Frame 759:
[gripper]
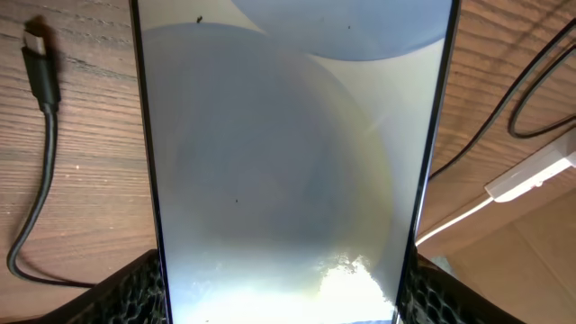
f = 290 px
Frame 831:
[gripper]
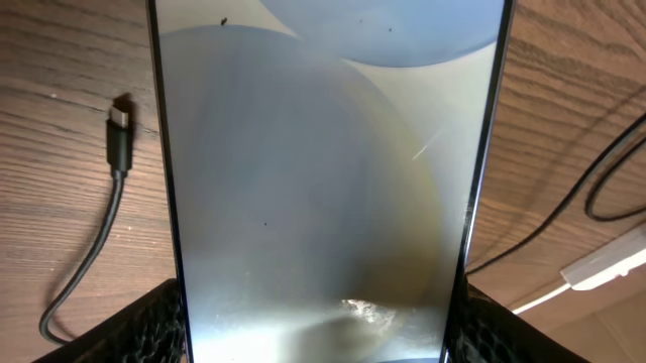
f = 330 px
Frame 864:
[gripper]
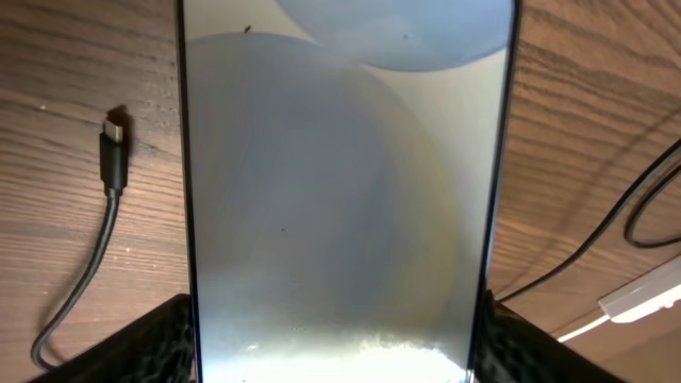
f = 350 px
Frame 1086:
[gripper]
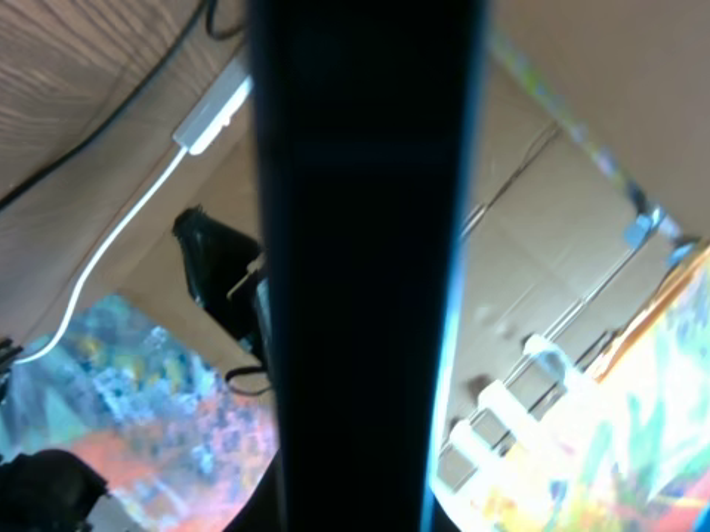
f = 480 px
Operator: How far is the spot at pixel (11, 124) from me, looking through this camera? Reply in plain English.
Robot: 24.1 centimeters from the camera.
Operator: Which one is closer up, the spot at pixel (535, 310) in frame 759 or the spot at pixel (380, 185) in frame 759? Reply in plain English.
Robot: The spot at pixel (380, 185) in frame 759 is closer.
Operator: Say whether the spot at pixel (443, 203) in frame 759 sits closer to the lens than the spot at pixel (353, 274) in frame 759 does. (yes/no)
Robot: no
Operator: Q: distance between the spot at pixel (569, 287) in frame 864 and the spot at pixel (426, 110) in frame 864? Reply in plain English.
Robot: That's roughly 38.8 centimeters.
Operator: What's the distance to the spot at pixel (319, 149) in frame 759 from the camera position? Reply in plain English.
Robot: Close to 7.4 centimeters.
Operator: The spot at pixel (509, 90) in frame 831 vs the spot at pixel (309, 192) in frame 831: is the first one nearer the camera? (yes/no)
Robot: no
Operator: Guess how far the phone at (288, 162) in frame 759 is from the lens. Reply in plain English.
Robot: I'd estimate 7.5 centimeters.
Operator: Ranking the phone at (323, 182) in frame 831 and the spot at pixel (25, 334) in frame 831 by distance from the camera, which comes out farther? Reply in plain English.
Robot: I'd go with the spot at pixel (25, 334) in frame 831.
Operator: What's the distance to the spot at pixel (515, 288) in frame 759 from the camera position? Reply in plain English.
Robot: Depth: 75.6 centimeters.
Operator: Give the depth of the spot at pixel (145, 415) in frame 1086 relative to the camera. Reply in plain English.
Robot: Somewhere near 101.5 centimeters.
